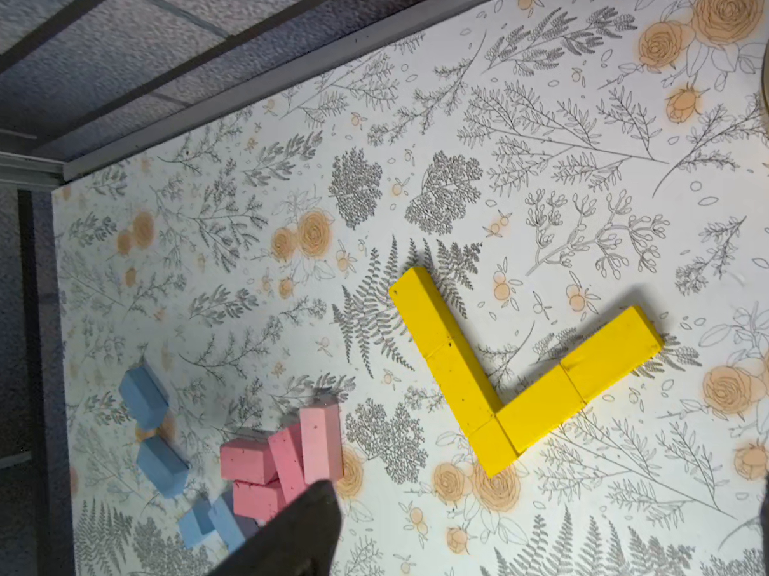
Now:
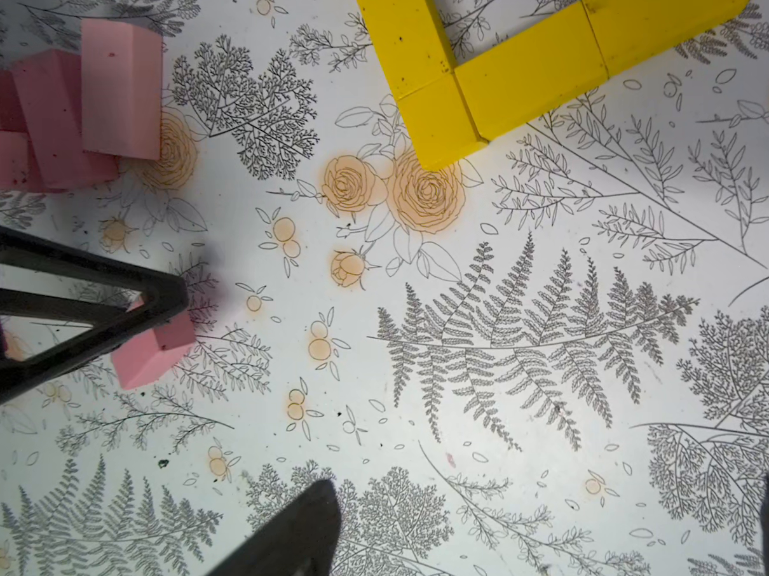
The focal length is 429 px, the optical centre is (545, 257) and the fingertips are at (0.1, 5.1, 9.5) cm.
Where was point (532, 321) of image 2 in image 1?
[581, 571]
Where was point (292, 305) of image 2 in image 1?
[428, 567]
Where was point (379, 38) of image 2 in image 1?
[451, 400]
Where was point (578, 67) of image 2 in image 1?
[567, 403]
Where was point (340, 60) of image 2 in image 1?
[433, 404]
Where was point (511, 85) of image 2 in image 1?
[530, 418]
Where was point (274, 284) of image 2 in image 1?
[415, 553]
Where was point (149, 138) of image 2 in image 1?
[336, 465]
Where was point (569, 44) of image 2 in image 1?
[559, 390]
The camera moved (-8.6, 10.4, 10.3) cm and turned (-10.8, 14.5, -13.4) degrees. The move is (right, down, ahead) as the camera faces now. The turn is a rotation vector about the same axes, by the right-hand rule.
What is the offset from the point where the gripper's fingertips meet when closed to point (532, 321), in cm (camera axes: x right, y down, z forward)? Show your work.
In image 1: (581, 571)
Lens distortion: small, but non-square pixels can throw off triangulation
Depth by eye ≈ 21.1 cm
Right of the camera ≈ -0.7 cm
Down from the camera ≈ 2.9 cm
From the fingertips = (right, down, depth) - fingertips = (-0.7, 2.9, 21.1) - (0.1, 5.1, 9.5) = (-0.8, -2.2, 11.6) cm
Between the fingers? no
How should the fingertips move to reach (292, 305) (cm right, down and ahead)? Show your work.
In image 1: (428, 567)
Lens distortion: small, but non-square pixels can throw off triangulation
Depth by eye ≈ 22.8 cm
Right of the camera ≈ -13.5 cm
Down from the camera ≈ 2.3 cm
From the fingertips = (right, down, depth) - fingertips = (-13.5, 2.3, 22.8) - (0.1, 5.1, 9.5) = (-13.6, -2.8, 13.3) cm
Between the fingers? no
